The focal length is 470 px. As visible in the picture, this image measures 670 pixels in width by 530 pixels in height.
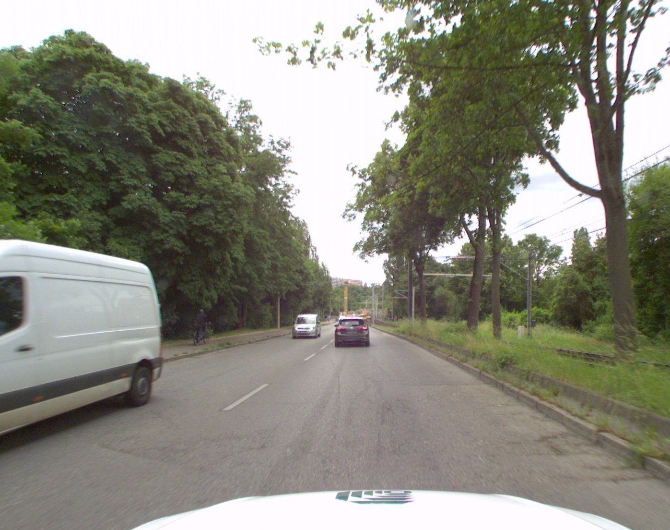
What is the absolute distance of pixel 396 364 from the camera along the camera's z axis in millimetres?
14460

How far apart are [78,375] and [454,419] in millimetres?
5395

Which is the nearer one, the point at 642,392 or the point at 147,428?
the point at 642,392

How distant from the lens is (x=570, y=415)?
234 inches

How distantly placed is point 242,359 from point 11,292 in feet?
35.3

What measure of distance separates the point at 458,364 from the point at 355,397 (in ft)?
20.2

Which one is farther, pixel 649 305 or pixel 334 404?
pixel 649 305

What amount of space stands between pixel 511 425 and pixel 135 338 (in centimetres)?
635

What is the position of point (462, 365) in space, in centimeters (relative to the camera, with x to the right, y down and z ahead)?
(373, 287, 1303)

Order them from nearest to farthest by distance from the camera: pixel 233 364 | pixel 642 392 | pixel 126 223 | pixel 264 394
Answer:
pixel 642 392
pixel 264 394
pixel 233 364
pixel 126 223

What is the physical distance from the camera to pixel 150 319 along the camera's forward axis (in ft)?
29.3

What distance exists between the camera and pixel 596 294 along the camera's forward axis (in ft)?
128

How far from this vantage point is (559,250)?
62437 mm

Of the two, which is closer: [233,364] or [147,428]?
[147,428]

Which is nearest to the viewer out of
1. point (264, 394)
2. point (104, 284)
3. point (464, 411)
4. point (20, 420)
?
point (20, 420)

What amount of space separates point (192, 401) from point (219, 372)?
15.2 ft

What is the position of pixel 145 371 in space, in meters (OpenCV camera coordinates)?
(-3.39, 1.91, 8.51)

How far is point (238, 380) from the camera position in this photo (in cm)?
1133

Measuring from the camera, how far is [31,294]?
6.09 m

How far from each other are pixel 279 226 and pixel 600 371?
38.6m

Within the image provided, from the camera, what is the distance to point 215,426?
6378 millimetres

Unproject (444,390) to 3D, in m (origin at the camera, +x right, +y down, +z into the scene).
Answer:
(2.25, 2.50, 9.10)

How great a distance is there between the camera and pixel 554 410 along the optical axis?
6422 mm
